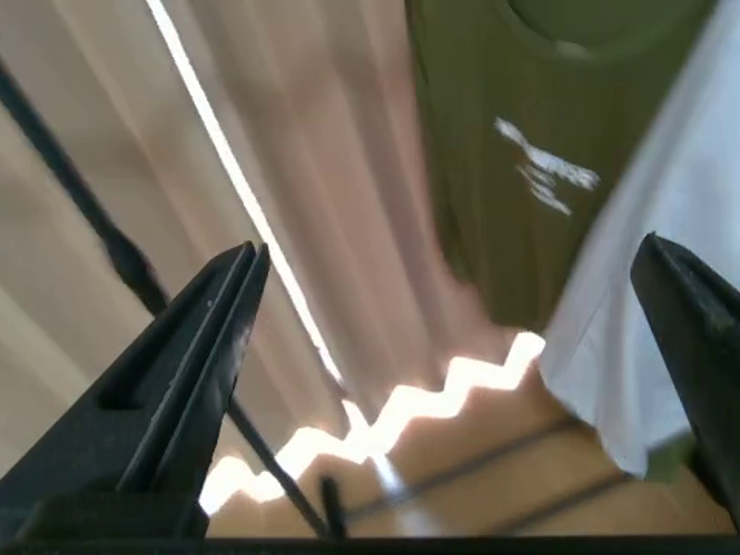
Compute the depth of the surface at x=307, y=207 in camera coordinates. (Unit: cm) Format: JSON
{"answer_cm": 87.8}

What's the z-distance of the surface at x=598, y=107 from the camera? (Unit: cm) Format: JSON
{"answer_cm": 48.4}

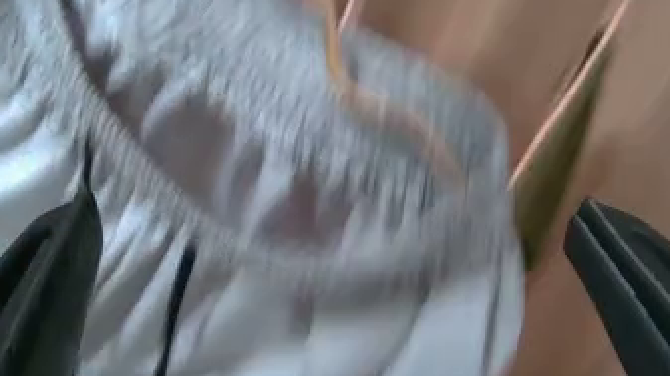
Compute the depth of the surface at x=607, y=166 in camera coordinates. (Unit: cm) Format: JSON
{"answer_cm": 72.6}

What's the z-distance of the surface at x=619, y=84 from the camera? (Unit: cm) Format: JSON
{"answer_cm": 68.8}

